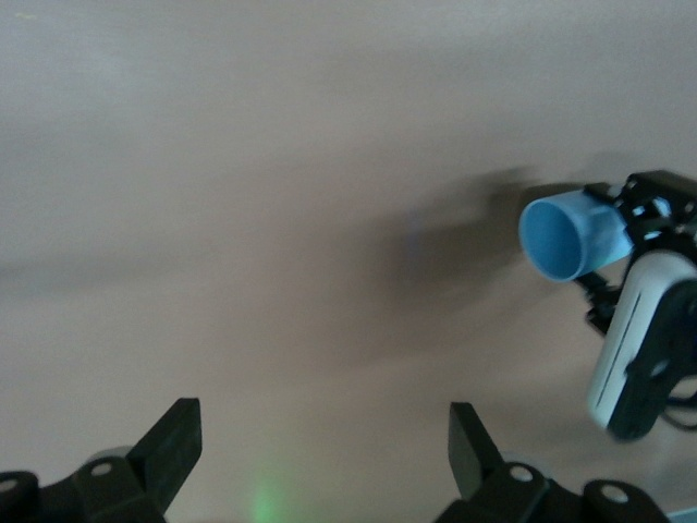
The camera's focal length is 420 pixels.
In this image, the depth of the point at x=182, y=435 is roughly 13.5 cm.
Between the point at x=321, y=451 and the point at x=302, y=133, the one more in the foreground is the point at x=302, y=133.
Looking at the point at x=611, y=138 and the point at x=256, y=40, the one further back is the point at x=611, y=138.
The vector from the point at x=182, y=435 to the point at x=321, y=451 has a length of 44.2 cm.
The camera depth at the point at x=183, y=244 is 38.7 cm.
Looking through the camera, the point at x=281, y=299 is about 42.9 cm away.
The distance from the point at x=281, y=299 to the point at x=183, y=244 is 10.7 cm.
The straight-line distance between the point at x=611, y=138 and the point at x=302, y=133 is 30.2 cm.
